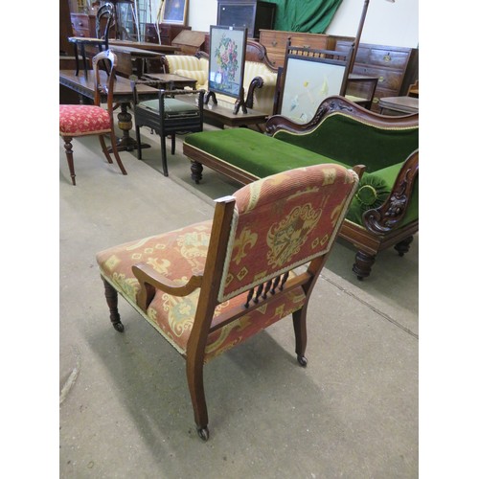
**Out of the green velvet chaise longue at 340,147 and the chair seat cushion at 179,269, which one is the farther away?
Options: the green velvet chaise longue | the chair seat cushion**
the green velvet chaise longue

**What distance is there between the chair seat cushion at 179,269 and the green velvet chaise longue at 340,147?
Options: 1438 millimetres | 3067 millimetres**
1438 millimetres

